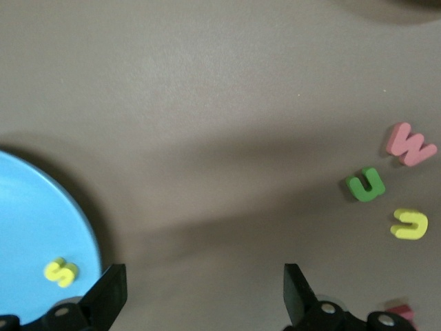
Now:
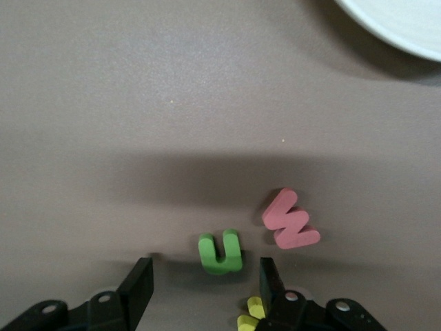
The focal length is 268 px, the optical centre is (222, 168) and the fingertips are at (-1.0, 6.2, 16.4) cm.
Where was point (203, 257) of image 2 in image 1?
[355, 191]
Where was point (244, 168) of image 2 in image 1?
[363, 120]
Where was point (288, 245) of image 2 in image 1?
[414, 162]
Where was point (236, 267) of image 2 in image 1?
[381, 190]
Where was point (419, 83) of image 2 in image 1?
out of view
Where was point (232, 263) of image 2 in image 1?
[377, 189]
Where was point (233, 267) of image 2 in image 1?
[379, 191]
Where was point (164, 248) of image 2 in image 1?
[321, 197]
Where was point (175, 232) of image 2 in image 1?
[327, 182]
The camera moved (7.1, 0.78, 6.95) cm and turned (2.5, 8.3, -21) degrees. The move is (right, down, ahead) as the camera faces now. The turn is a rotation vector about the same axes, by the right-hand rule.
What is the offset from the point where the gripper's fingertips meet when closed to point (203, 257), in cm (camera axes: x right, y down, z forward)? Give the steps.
Same point in image 1: (355, 191)
Lens distortion: small
Corrected for the turn = (355, 191) rotated by (-2.5, -8.3, 21) degrees = (293, 238)
Parallax in x = 293 - 203 = 90 px
Pixels from centre = 293 - 222 = 71 px
Depth = (focal length · move right - pixels from centre · move ahead) / parallax = (268 · 7.1 - 71 · 6.95) / 90 = (1902.8 - 493.45) / 90 = 1409.35 / 90 = 15.7 cm
Right of the camera = (x - centre x) · depth / focal length = (203 - 222) · 15.7 / 268 = -1.1 cm
Down from the camera = (y - centre y) · depth / focal length = (257 - 168) · 15.7 / 268 = 5.2 cm
Offset = (right, down, depth) - fingertips = (-1.1, 5.2, 15.7) - (-1.0, 6.2, 16.4) = (-0.1, -1.0, -0.7) cm
Between the fingers? maybe
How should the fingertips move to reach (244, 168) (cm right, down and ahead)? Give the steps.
Same point in image 1: (363, 120)
Lens distortion: small
Corrected for the turn = (363, 120) rotated by (-2.5, -8.3, 21) degrees = (322, 178)
Parallax in x = 322 - 244 = 78 px
Pixels from centre = 322 - 222 = 100 px
Depth = (focal length · move right - pixels from centre · move ahead) / parallax = (268 · 7.1 - 100 · 6.95) / 78 = (1902.8 - 695) / 78 = 1207.8 / 78 = 15.5 cm
Right of the camera = (x - centre x) · depth / focal length = (244 - 222) · 15.5 / 268 = 1.3 cm
Down from the camera = (y - centre y) · depth / focal length = (168 - 168) · 15.5 / 268 = 0.0 cm
Offset = (right, down, depth) - fingertips = (1.3, 0.0, 15.5) - (-1.0, 6.2, 16.4) = (2.3, -6.2, -0.9) cm
Between the fingers? no
